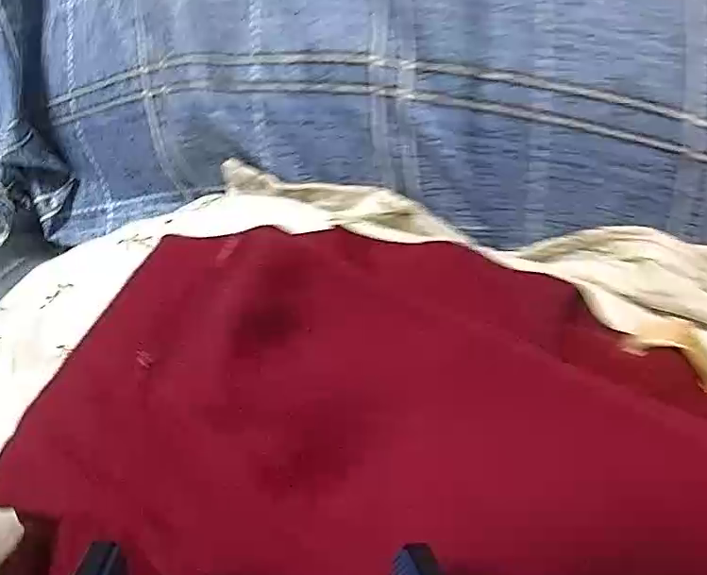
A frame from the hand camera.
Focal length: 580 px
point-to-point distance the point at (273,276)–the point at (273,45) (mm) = 146
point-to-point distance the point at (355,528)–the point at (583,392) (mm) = 88
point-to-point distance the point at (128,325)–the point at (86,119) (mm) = 214
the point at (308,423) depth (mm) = 168
